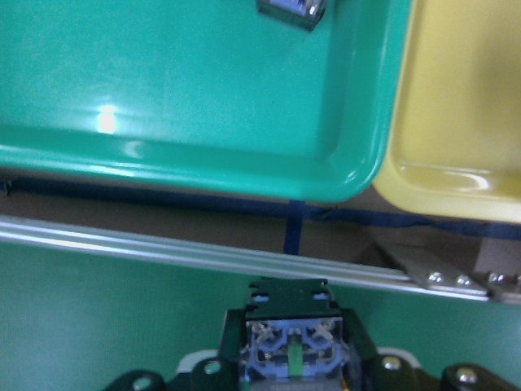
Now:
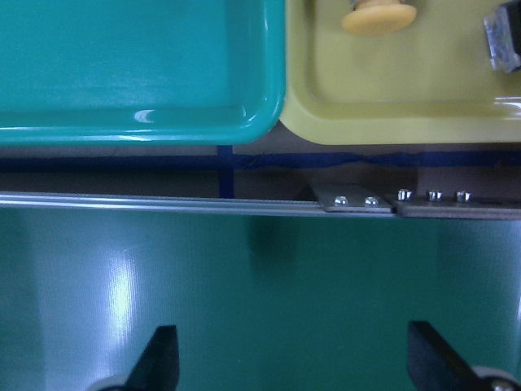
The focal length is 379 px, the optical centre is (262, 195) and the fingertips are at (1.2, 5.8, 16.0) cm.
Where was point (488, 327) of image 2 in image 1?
out of view
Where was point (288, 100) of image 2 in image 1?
[384, 165]
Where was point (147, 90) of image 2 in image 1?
[235, 131]
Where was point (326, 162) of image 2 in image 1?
[397, 223]
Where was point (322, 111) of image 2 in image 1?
[409, 176]
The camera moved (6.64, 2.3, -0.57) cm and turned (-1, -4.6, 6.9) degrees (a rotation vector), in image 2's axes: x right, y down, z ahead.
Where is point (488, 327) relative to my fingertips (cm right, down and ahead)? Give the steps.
Match in image 1: out of view, so can't triangulate
Depth by eye ≈ 18.8 cm
Right of the camera = (x - centre x) * depth / focal length = (488 - 262) * 18.8 / 379 = 11.2 cm
Down from the camera = (y - centre y) * depth / focal length = (327 - 195) * 18.8 / 379 = 6.5 cm
Offset = (right, down, depth) - fingertips = (11.2, 6.5, 18.8) - (1.2, 5.8, 16.0) = (10.0, 0.7, 2.8) cm
Between the fingers? no
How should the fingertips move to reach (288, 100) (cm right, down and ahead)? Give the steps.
Match in image 1: (384, 165)
Lens distortion: small
With the camera's turn undone = (384, 165) rotated by (1, 4.6, -6.9) degrees = (414, 141)
Parallax in x = 414 - 288 = 126 px
Pixels from centre = 414 - 262 = 152 px
Depth = (focal length * move right - pixels from centre * move ahead) / parallax = (379 * 6.64 - 152 * (-0.57)) / 126 = (2516.56 - (-86.64)) / 126 = 2603.2 / 126 = 20.7 cm
Right of the camera = (x - centre x) * depth / focal length = (288 - 262) * 20.7 / 379 = 1.4 cm
Down from the camera = (y - centre y) * depth / focal length = (100 - 195) * 20.7 / 379 = -5.2 cm
Offset = (right, down, depth) - fingertips = (1.4, -5.2, 20.7) - (1.2, 5.8, 16.0) = (0.2, -11.0, 4.7) cm
Between the fingers? no
